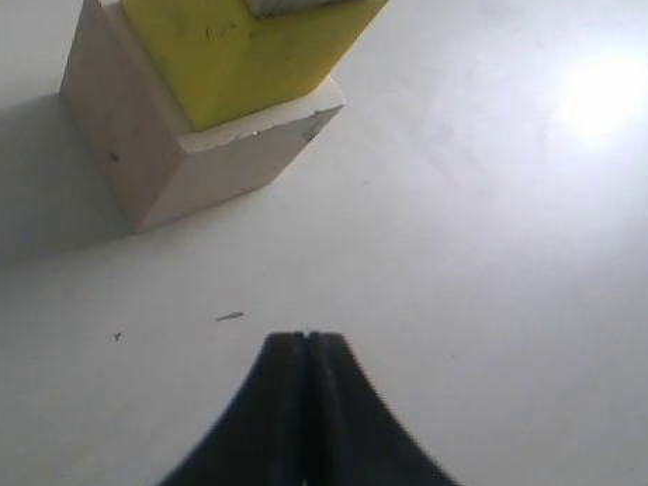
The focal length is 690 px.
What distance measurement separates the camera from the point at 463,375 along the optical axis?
14.50 inches

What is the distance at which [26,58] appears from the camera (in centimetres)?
31.6

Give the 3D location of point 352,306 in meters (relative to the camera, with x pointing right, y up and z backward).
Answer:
(0.014, -0.032, -0.351)

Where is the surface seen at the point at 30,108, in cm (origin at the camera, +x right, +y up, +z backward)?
(-13.3, 6.1, -30.8)

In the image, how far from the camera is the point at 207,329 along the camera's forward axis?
0.311 m

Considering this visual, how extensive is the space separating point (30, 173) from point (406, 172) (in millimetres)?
205

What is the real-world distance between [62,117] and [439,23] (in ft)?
0.875

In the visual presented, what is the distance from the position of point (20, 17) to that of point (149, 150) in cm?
11.8

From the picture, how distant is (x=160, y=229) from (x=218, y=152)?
7.1 centimetres

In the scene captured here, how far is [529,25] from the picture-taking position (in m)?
0.513

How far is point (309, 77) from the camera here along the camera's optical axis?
0.869 ft

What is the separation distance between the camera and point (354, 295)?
0.355m

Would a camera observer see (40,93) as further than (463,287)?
No

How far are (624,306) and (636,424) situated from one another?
0.073 metres

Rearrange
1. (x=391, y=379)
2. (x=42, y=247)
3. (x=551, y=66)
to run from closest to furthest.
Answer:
(x=42, y=247) → (x=391, y=379) → (x=551, y=66)

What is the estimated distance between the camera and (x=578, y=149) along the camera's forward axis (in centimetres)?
48.5

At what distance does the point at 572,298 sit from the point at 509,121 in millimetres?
123

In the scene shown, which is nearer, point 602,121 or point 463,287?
point 463,287

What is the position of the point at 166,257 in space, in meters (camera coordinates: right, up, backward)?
(-0.072, -0.007, -0.314)

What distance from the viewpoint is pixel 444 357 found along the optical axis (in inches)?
14.45

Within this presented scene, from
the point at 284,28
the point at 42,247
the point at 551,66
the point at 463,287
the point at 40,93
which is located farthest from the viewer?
the point at 551,66

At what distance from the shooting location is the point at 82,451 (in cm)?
27.0

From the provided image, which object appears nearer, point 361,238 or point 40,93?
point 40,93
